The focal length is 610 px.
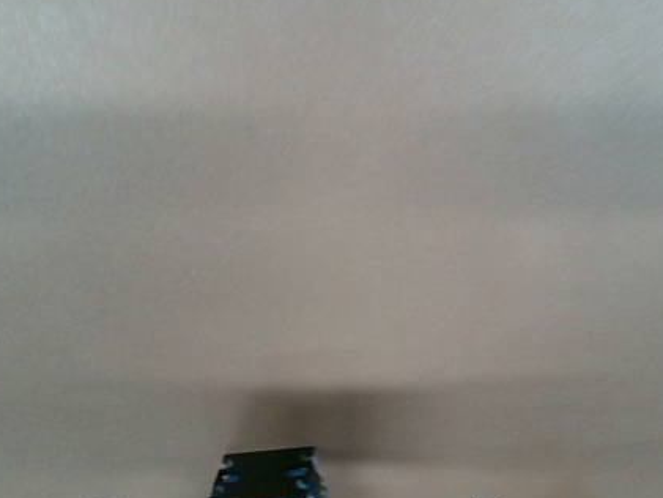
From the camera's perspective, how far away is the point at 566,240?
0.187 metres

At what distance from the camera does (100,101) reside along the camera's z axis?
17.9 centimetres

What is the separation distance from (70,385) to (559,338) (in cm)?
16.3

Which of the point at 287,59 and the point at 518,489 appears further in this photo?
the point at 518,489

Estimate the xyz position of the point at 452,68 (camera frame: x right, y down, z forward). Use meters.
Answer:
(0.034, -0.051, 0.175)

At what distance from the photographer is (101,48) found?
17.5 centimetres

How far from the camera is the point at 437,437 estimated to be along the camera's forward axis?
0.675ft

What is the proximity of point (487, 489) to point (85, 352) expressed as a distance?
0.479 ft

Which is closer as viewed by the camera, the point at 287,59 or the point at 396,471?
the point at 287,59

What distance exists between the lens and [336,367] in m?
0.200

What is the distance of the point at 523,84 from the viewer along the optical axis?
175 millimetres

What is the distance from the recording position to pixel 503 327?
7.66 inches

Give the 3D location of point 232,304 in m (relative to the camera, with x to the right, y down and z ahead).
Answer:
(-0.032, 0.018, 0.194)

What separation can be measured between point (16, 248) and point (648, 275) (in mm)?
197

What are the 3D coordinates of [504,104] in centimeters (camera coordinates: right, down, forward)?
(5.0, -4.1, 17.7)

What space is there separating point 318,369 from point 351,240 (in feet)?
0.149

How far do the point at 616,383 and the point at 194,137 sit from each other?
15.6 cm

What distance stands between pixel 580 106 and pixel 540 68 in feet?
0.053

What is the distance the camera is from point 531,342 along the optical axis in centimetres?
19.6

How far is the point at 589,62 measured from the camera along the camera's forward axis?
0.174m

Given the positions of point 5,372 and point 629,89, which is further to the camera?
point 5,372
